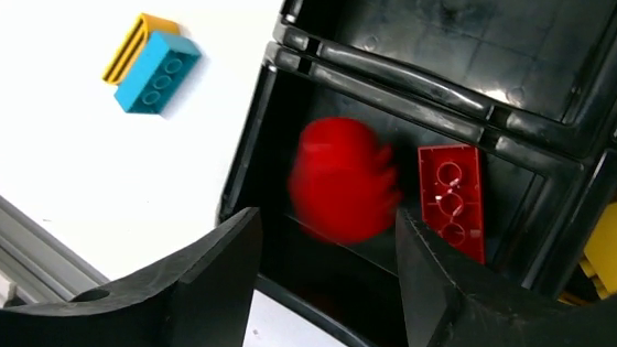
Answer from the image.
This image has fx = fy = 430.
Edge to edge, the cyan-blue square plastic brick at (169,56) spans 3.5 cm.
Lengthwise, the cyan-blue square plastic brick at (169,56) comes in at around 6.8 cm.
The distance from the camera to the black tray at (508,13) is 23.4 cm.
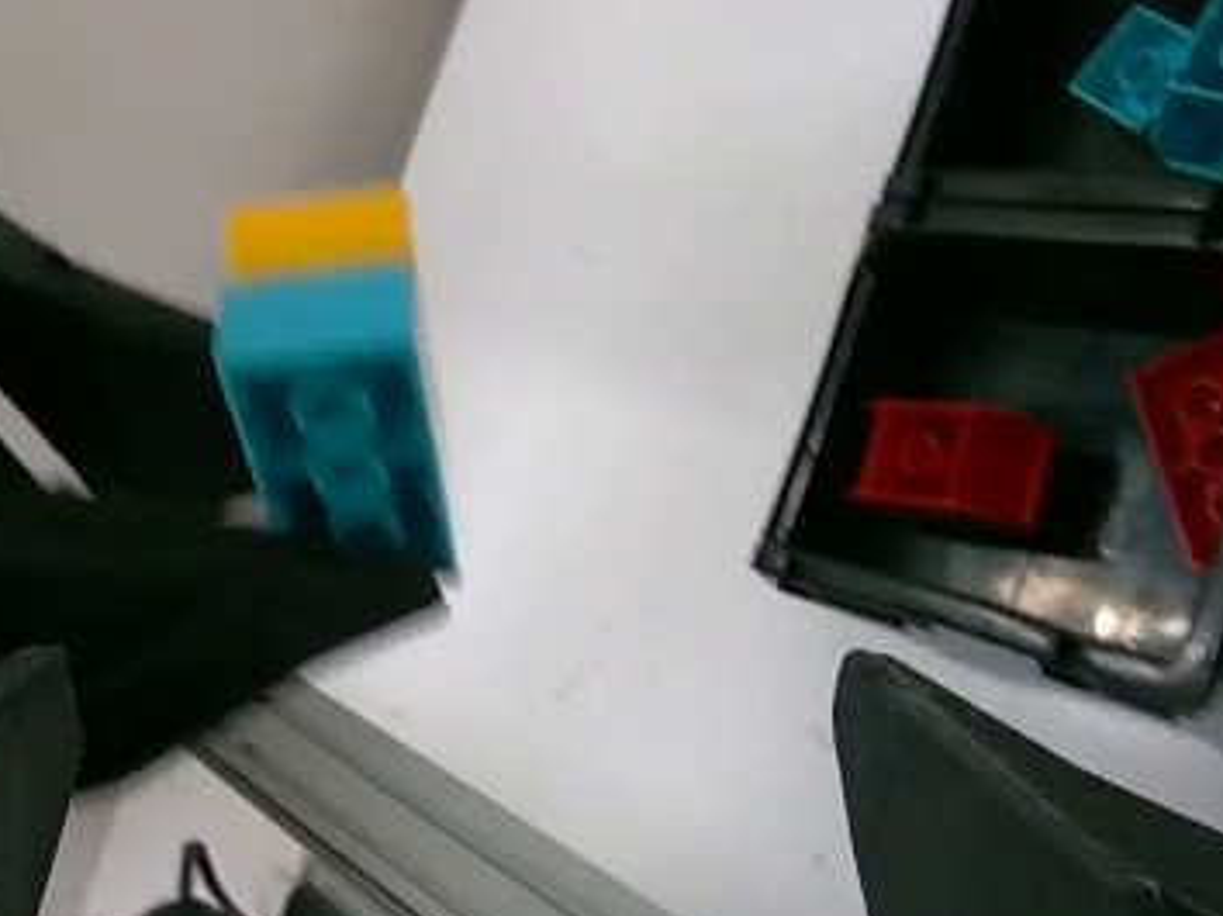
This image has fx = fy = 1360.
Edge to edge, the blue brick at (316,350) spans 3.1 cm.
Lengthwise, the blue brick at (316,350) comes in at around 4.8 cm.
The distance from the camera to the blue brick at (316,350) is 21.0 cm.
